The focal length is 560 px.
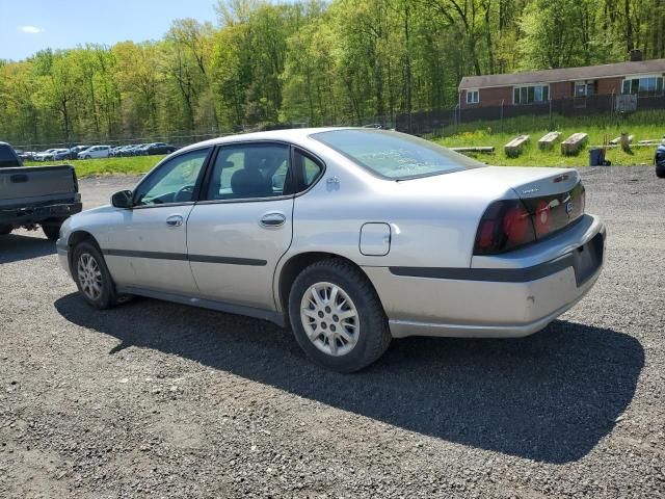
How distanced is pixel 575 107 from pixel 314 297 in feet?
108

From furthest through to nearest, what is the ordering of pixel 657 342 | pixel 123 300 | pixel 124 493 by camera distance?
pixel 123 300, pixel 657 342, pixel 124 493

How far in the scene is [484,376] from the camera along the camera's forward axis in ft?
11.7

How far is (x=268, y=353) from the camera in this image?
421 centimetres

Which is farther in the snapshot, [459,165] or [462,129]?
[462,129]

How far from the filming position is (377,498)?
248 centimetres

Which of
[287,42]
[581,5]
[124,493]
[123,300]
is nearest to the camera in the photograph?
[124,493]

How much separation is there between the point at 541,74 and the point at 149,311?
145 feet

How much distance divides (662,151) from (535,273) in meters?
11.2

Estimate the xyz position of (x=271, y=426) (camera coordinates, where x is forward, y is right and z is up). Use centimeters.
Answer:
(317, -35, -101)

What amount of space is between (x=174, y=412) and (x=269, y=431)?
684 mm

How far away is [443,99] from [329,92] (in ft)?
42.7

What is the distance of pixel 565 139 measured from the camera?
786 inches

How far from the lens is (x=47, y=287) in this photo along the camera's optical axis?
6.73 metres

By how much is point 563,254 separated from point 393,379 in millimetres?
1305

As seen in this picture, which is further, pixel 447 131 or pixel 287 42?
pixel 287 42

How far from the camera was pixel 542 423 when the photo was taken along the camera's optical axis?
296cm

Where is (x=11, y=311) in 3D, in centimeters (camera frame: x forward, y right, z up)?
(581, -334, -64)

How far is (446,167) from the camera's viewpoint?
4031 millimetres

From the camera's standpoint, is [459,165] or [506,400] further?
[459,165]

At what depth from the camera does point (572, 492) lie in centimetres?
242

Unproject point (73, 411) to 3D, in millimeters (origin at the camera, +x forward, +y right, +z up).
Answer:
(3512, -1631, -1016)

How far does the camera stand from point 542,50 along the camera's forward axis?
5122 cm
